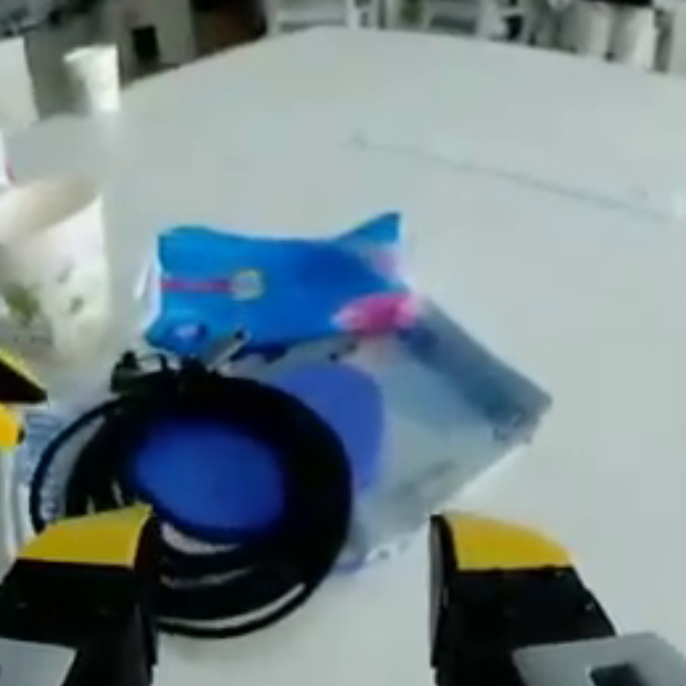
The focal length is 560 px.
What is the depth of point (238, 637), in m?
0.155
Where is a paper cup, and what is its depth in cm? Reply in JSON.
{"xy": [91, 64], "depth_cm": 65.5}
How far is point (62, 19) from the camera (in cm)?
405.2
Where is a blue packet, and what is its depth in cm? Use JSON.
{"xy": [286, 294], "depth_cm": 28.3}
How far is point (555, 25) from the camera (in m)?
2.562
